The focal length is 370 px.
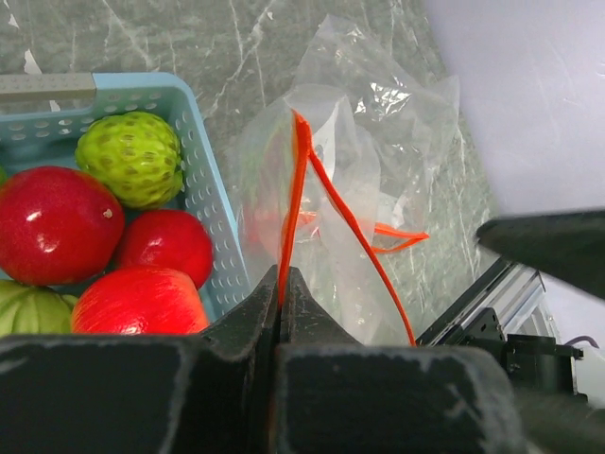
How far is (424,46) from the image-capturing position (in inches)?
24.35

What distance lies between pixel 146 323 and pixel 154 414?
0.175 metres

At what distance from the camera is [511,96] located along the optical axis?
0.627 metres

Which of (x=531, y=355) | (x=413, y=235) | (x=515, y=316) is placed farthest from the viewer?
(x=515, y=316)

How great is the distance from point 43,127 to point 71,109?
25 millimetres

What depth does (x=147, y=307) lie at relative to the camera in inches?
7.74

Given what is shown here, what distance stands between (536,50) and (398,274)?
16.85 inches

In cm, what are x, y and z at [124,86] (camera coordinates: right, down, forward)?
(-12.1, -9.7, 25.0)

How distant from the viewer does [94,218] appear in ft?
0.731

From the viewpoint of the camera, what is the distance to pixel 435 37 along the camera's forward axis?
26.87 inches

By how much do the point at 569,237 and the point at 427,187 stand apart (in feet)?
1.404

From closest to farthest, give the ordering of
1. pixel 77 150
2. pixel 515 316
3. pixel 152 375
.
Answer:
pixel 152 375, pixel 77 150, pixel 515 316

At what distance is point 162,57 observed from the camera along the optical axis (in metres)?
0.356

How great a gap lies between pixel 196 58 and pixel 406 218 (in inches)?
12.99

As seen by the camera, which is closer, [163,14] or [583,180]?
[163,14]

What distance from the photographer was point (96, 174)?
25.5 centimetres

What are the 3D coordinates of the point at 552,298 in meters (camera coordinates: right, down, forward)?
(0.489, 0.134, 0.714)

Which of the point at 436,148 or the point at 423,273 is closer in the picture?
the point at 436,148

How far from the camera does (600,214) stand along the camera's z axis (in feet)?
0.399

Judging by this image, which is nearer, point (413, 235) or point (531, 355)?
point (531, 355)

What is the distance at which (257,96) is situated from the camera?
41.1cm

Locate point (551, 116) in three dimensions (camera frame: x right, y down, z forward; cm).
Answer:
(40.6, -18.3, 59.4)

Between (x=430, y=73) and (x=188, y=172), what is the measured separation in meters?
0.487
